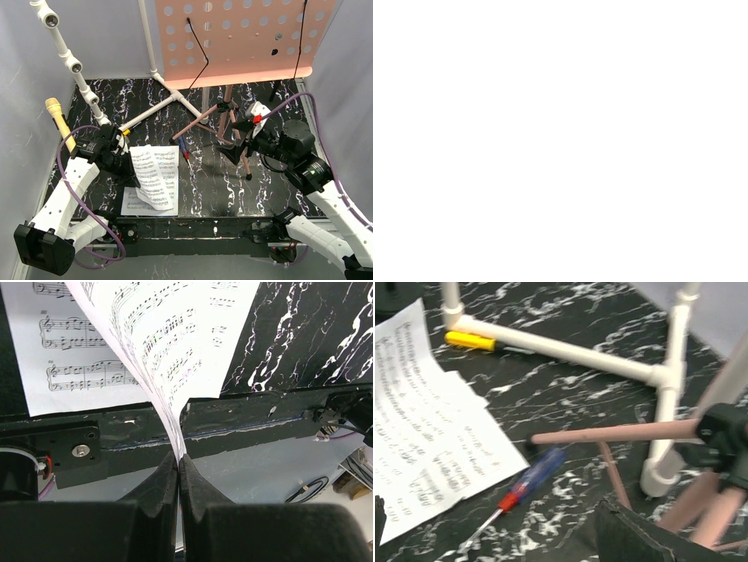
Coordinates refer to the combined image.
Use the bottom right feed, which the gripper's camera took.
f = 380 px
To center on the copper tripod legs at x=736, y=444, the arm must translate right.
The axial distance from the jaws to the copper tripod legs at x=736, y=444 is 59 millimeters.
